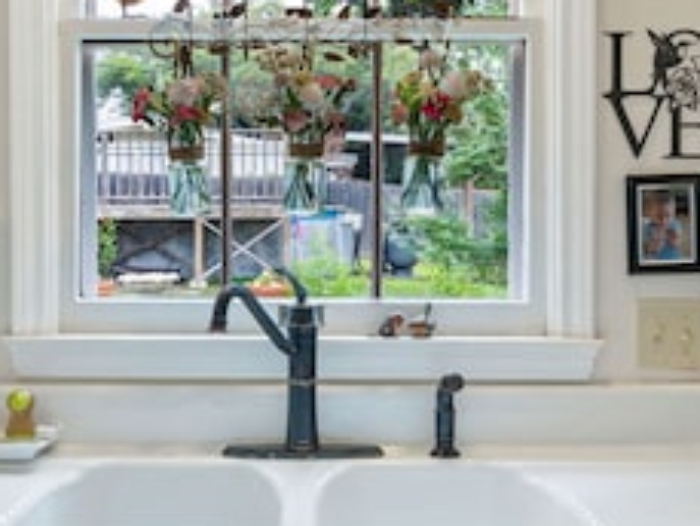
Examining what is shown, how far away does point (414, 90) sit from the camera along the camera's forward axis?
6.09 feet

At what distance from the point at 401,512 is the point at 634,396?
445 mm

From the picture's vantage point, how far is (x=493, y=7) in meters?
1.91

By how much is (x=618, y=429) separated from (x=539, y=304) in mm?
246

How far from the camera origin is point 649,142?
1827 mm

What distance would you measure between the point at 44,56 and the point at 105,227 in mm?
323

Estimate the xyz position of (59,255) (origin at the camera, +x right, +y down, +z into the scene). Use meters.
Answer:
(-0.51, -0.01, 1.84)

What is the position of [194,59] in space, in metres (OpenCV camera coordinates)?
(-0.28, -0.36, 1.88)

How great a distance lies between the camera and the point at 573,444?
1.81m

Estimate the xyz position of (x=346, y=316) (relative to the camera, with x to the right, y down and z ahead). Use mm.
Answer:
(-9, 92, 1874)

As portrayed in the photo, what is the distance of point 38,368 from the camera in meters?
1.79

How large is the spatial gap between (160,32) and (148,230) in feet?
1.17

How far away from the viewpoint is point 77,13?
1.87m

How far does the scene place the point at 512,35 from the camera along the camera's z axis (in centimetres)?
187

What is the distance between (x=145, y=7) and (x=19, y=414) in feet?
2.44

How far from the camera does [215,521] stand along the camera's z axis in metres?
1.67

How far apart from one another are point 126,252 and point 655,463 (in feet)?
3.15

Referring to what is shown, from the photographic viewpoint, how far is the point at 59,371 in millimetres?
1787
